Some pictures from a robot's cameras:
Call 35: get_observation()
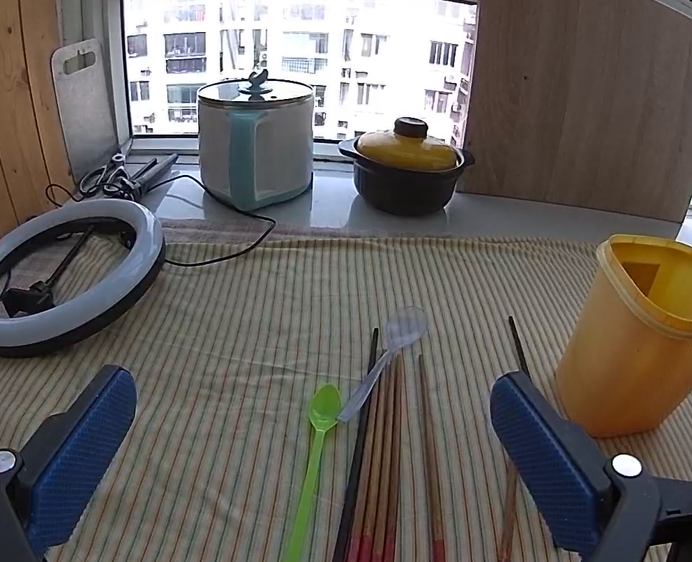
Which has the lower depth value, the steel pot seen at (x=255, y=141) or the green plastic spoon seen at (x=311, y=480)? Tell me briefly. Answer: That would be the green plastic spoon.
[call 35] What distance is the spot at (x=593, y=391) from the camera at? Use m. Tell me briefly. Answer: About 0.292 m from the camera.
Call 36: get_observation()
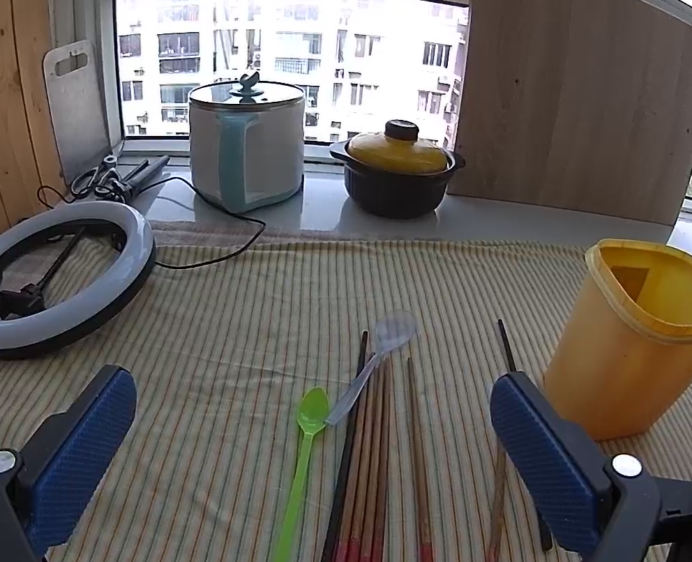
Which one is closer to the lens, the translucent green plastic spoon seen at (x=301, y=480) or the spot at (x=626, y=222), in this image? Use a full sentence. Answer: The translucent green plastic spoon seen at (x=301, y=480) is nearer the lens.
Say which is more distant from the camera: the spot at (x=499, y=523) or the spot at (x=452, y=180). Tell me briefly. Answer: The spot at (x=452, y=180) is farther.
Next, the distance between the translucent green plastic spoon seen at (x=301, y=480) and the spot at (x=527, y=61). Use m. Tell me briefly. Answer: They're about 0.645 m apart.
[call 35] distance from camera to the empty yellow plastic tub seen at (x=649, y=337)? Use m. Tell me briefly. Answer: 0.232 m from the camera.
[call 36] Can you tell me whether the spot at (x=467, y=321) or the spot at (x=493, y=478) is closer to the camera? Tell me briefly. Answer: The spot at (x=493, y=478) is in front.
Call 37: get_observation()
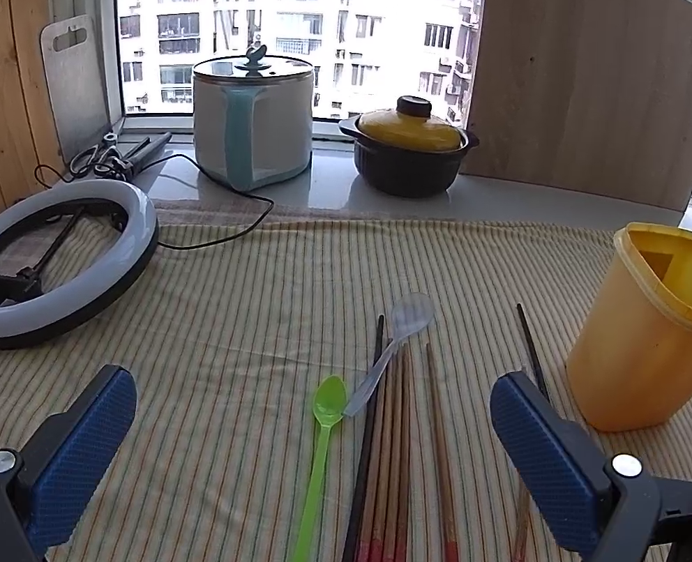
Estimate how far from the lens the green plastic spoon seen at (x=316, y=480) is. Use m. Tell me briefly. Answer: Estimated at 0.253 m.
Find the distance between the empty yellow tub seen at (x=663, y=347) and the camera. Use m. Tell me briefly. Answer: About 0.225 m from the camera.
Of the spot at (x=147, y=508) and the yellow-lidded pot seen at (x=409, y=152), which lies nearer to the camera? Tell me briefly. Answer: The spot at (x=147, y=508), by the look of it.
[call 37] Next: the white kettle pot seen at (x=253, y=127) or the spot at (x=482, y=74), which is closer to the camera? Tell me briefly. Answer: The white kettle pot seen at (x=253, y=127) sits closer.
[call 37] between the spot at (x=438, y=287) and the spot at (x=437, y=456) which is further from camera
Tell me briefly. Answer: the spot at (x=438, y=287)
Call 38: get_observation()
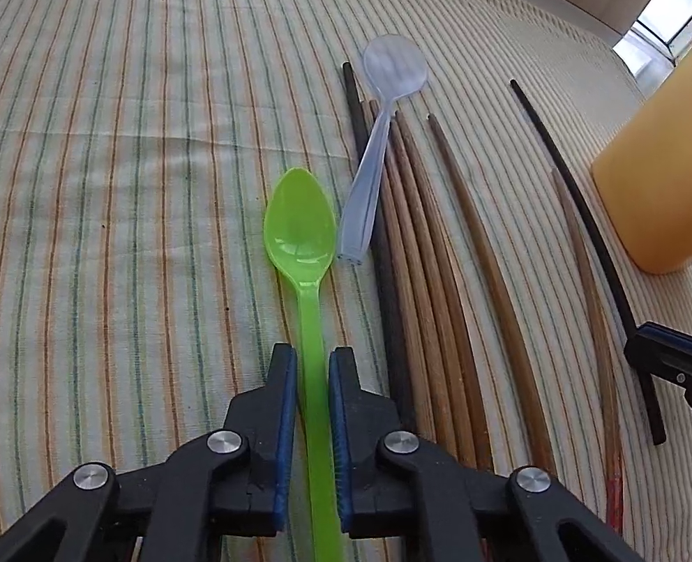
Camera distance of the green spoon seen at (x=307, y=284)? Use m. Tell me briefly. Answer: I'd estimate 0.133 m.
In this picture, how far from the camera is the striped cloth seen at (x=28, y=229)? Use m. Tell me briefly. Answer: It's 0.108 m away.
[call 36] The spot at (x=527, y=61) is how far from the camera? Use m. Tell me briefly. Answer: It's about 0.569 m away.
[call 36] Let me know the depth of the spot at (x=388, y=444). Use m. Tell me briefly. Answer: 0.302 m, roughly.
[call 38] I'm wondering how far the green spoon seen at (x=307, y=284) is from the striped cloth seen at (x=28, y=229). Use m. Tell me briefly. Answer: Roughly 0.093 m in a straight line.
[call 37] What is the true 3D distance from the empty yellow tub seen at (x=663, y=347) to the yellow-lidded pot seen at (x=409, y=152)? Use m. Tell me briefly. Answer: It comes to 0.380 m.
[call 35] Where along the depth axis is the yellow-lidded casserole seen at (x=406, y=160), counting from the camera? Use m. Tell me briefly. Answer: Roughly 0.555 m from the viewpoint.
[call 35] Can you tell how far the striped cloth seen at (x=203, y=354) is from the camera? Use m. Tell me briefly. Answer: The depth is 0.350 m.
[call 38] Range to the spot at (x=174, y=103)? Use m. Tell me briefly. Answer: Its depth is about 0.149 m.
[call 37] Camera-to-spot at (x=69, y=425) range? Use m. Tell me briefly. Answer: That's 0.074 m.
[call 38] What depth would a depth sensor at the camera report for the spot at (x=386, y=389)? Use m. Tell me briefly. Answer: Somewhere near 0.135 m.
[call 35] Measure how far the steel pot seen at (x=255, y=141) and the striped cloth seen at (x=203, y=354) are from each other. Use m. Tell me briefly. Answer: 0.270 m
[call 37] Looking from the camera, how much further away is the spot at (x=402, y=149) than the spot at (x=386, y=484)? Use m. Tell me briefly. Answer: 0.262 m more distance.
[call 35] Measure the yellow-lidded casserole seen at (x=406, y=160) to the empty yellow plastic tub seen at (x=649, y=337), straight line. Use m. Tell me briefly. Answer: It comes to 0.398 m.
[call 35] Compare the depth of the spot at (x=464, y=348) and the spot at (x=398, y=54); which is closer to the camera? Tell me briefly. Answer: The nearer one is the spot at (x=464, y=348).
